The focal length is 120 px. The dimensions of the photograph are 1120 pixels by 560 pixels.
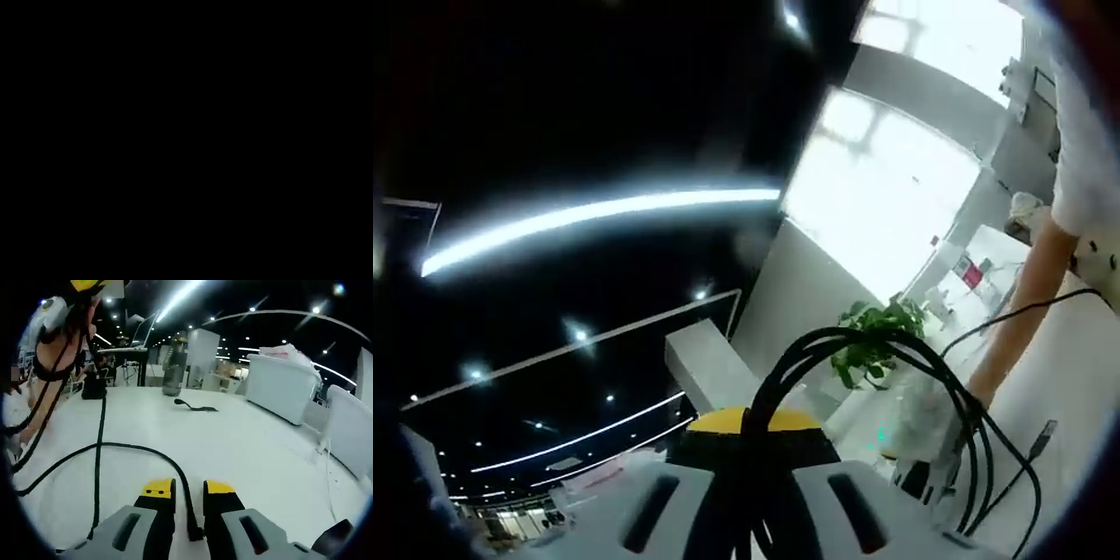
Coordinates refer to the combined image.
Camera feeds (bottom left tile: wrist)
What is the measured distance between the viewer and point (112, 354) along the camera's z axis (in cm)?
49.4

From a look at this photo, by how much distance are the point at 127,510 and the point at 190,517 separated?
2.55 inches

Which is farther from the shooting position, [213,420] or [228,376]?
[228,376]

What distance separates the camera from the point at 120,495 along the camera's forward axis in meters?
0.090

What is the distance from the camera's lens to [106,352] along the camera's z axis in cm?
44.1

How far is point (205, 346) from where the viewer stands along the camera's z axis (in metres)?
4.453

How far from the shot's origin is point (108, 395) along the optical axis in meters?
0.342

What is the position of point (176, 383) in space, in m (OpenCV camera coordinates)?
(-0.060, -0.133, 0.431)

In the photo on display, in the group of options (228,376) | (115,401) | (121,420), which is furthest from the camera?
(228,376)

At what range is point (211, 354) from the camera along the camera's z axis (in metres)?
4.634

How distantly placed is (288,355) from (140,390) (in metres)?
0.689

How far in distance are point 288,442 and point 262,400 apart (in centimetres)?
37.5

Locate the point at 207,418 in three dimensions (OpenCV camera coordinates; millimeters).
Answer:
(38, -4, 314)

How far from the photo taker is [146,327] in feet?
1.787

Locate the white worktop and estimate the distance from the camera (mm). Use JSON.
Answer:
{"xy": [244, 438], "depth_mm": 250}

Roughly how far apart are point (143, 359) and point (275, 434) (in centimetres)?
82.7

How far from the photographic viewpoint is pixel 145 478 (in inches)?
4.76

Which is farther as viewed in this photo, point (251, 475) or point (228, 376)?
point (228, 376)
